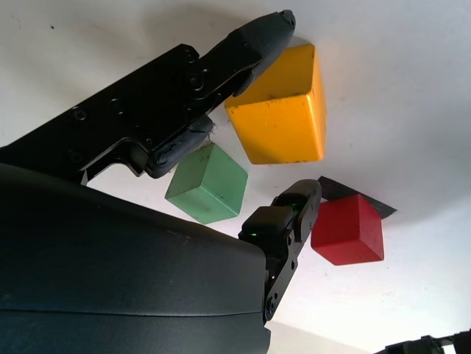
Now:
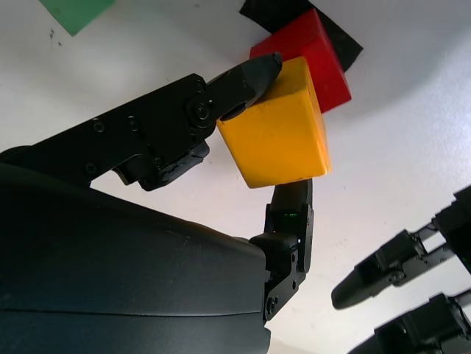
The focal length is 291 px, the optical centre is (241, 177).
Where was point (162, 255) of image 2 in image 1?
on the gripper
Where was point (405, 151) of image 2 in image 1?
[434, 255]
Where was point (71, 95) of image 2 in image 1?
[183, 216]
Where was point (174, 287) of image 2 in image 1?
on the gripper
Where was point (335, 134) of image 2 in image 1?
hidden
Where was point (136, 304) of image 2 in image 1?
on the gripper
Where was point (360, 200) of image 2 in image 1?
[399, 276]
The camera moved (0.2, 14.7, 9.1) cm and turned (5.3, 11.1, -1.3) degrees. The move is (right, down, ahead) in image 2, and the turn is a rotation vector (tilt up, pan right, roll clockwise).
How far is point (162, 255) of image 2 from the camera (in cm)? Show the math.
Same point in image 1: it moves with the camera, so can't triangulate
Estimated depth: about 6.4 cm
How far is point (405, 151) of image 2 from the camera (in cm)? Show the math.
Same point in image 1: (434, 255)
Lens distortion: small
Without the rotation = (434, 255) rotated by (-5.3, -11.1, 1.3) degrees = (363, 279)
Disparity in y = 279 - 151 = 128 px
Pixels from centre = 279 - 177 = 102 px
Depth = (focal length * move down - pixels from centre * move ahead) / disparity = (291 * 14.7 - 102 * 9.1) / 128 = (4277.7 - 928.2) / 128 = 3349.5 / 128 = 26.2 cm
